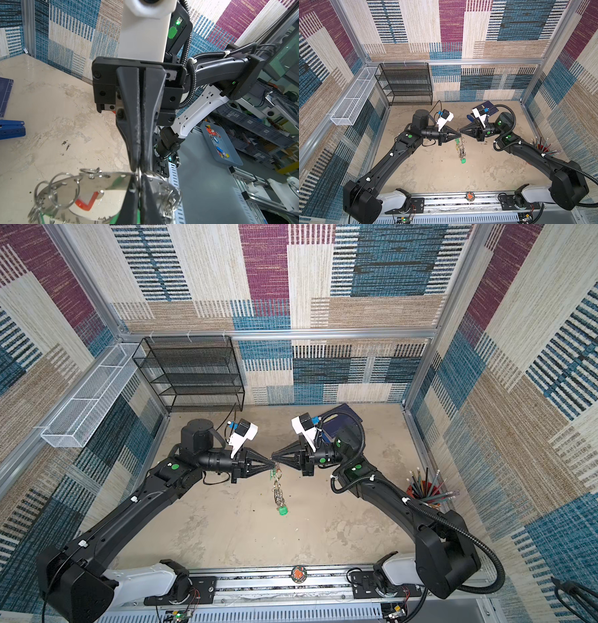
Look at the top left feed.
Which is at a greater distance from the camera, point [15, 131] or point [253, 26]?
Point [253, 26].
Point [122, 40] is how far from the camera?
Looks like 131 mm.
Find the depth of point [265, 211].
It's about 697 mm away.
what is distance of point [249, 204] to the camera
Around 650 mm.
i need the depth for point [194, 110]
439 mm.
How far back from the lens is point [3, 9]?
429 mm.
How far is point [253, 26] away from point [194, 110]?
Close to 470 mm.
